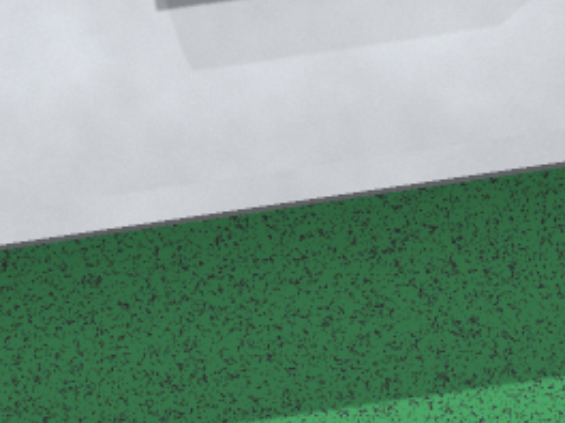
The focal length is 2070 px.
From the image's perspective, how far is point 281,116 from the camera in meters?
0.66

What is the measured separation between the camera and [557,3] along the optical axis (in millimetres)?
658

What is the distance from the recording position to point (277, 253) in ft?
2.18

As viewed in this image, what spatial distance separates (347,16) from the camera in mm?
659
